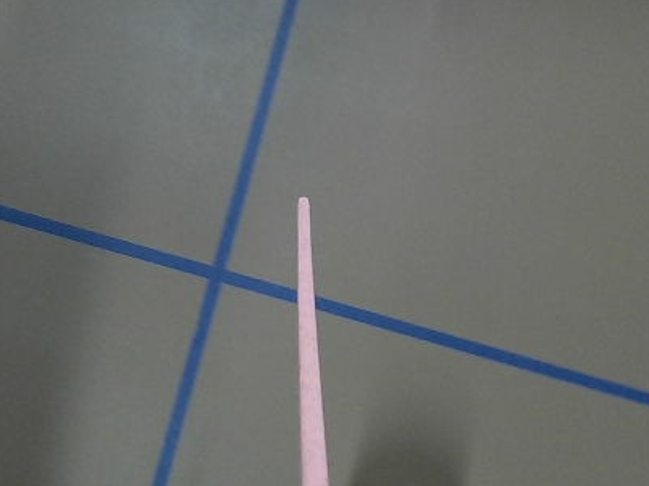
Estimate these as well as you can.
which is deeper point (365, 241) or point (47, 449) Point (365, 241).
